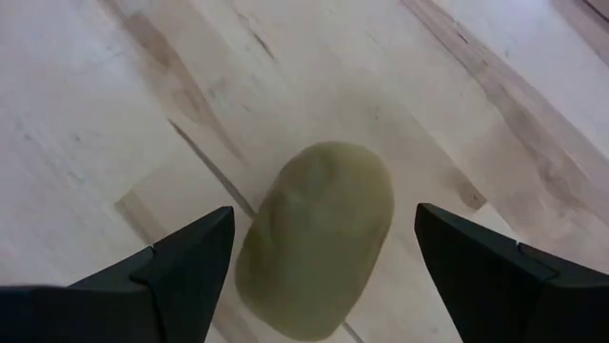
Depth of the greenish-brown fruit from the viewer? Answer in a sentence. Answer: From where the picture was taken, the greenish-brown fruit is about 0.10 metres away.
